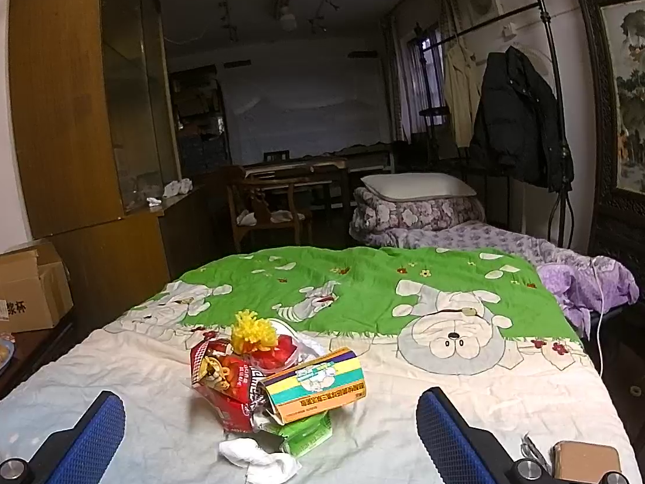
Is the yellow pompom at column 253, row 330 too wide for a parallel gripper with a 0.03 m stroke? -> Yes
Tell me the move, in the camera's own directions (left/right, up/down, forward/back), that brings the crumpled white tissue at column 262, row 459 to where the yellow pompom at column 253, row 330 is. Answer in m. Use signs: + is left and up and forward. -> (0.010, 0.121, 0.061)
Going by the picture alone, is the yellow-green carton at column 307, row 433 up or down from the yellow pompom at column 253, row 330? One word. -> down
